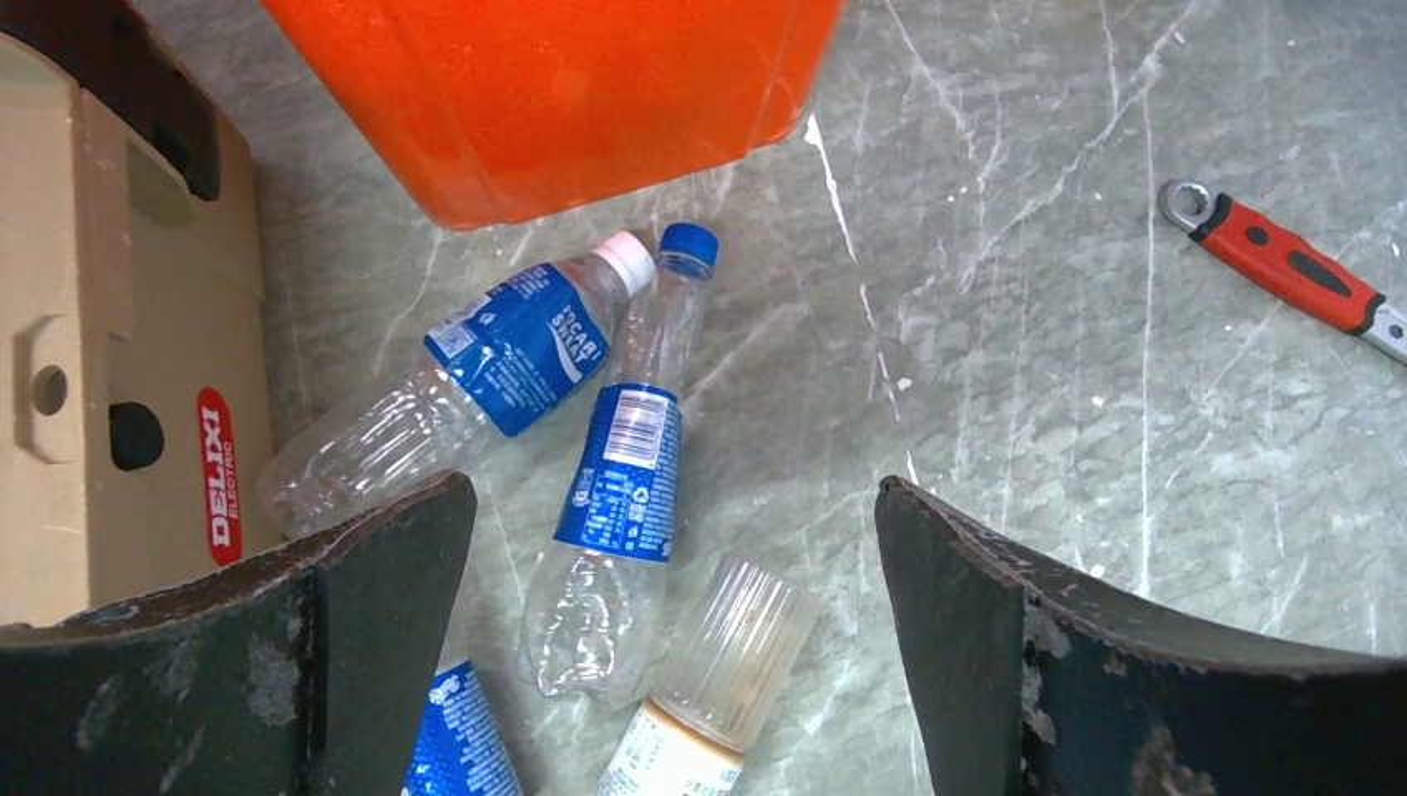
> how long is the bottle at pixel (x=510, y=355) actually, not in the image
Measure in inches. Digits only.
8.3
> What's the bottle at pixel (x=510, y=355)'s width (inches)? Digits only.
2.5
> Given the red-handled wrench and the bottle at pixel (x=510, y=355), return the one farther from the camera.
red-handled wrench
